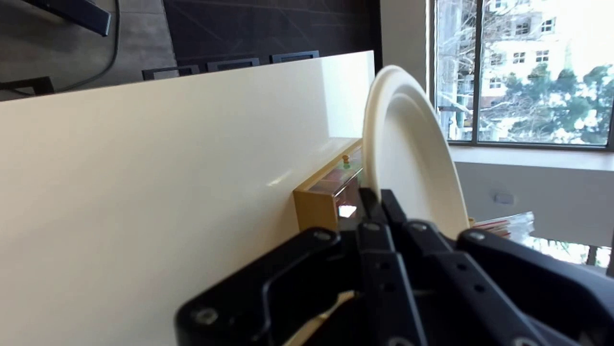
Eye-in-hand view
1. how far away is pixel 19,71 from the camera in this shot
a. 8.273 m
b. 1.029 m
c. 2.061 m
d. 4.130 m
b
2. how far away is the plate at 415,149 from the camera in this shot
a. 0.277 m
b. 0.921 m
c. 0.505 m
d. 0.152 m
a
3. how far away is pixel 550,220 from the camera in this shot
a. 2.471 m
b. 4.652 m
a
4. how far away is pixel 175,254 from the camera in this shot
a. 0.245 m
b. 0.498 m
b
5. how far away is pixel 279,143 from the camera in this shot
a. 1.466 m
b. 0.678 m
b
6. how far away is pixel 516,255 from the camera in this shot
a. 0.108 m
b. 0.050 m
a
